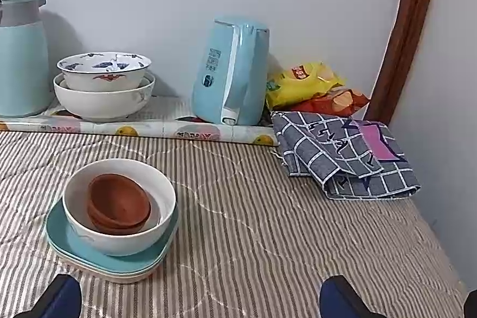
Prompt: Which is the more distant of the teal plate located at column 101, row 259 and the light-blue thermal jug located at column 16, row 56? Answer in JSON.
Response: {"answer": "light-blue thermal jug"}

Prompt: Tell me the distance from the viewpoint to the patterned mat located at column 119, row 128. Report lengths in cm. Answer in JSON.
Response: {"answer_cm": 56.1}

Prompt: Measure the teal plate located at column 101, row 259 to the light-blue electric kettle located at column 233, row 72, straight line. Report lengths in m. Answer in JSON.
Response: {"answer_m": 0.358}

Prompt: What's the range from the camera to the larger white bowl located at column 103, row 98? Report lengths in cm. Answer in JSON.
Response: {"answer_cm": 52.5}

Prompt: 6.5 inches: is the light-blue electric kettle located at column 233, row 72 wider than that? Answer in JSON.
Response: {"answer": false}

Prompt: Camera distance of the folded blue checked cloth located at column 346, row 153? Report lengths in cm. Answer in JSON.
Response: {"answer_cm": 56.8}

